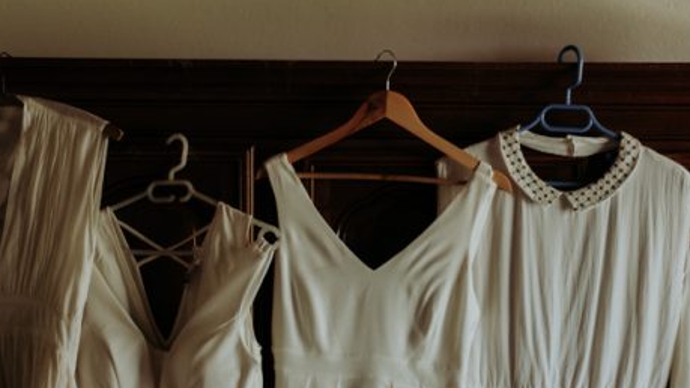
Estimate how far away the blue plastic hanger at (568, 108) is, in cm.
177.3
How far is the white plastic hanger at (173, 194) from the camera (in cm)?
175.3
